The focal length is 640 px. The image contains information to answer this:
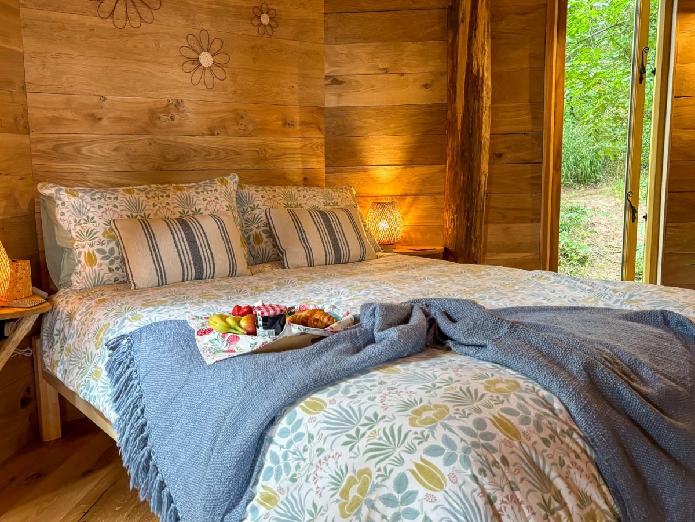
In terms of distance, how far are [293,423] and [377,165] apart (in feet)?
8.96

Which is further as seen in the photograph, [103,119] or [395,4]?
[395,4]

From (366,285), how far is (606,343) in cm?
102

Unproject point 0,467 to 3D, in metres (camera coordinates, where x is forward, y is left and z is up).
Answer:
(2.43, 1.34, -0.80)

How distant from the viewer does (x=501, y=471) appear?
3.52 ft

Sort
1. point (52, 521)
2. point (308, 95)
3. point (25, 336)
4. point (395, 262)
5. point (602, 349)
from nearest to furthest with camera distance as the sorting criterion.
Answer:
point (602, 349) → point (52, 521) → point (25, 336) → point (395, 262) → point (308, 95)

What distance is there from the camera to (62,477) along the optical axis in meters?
2.33

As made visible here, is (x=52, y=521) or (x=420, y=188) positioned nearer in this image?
(x=52, y=521)

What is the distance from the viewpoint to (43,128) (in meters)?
2.74

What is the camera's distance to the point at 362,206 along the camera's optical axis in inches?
151

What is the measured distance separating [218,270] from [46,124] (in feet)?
3.32

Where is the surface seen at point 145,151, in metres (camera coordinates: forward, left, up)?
(3.03, 0.96, 0.52)

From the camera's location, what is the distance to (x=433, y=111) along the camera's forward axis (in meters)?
3.77

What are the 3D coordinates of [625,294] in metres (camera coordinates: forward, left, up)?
(2.14, -0.91, -0.11)

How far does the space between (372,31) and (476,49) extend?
0.60 metres

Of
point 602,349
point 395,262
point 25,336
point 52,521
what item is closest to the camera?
point 602,349

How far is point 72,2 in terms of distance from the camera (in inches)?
109

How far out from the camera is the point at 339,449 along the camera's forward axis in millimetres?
1148

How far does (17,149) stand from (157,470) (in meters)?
1.72

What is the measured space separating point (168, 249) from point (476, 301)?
120 centimetres

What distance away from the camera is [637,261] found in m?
4.10

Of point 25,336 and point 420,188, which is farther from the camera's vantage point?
point 420,188

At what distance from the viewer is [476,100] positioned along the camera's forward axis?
3.64 m
